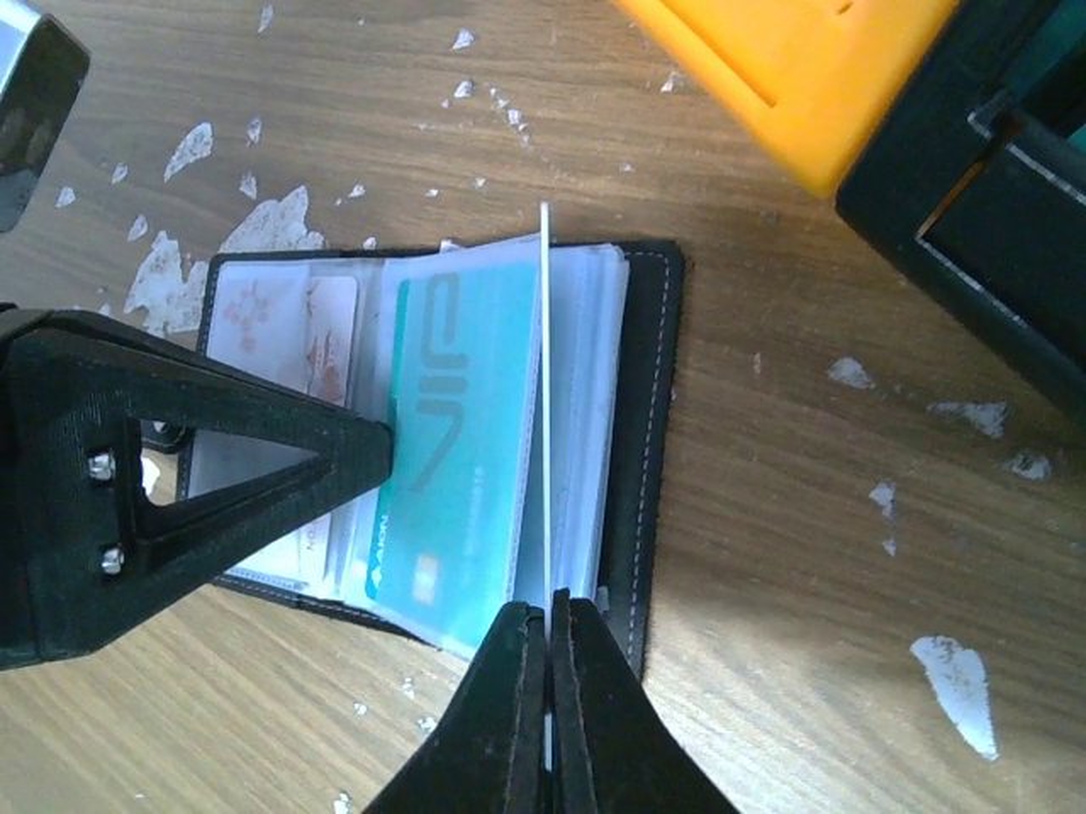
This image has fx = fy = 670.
Query: I'm wondering how far the card holder at [657, 267] is from the teal credit card at [465, 355]. Reply in plain English.
Result: Looks like 5.0 centimeters.
Query: What is the longest measurement of the teal credit card? Reply in plain English.
Result: Roughly 9.0 centimeters.
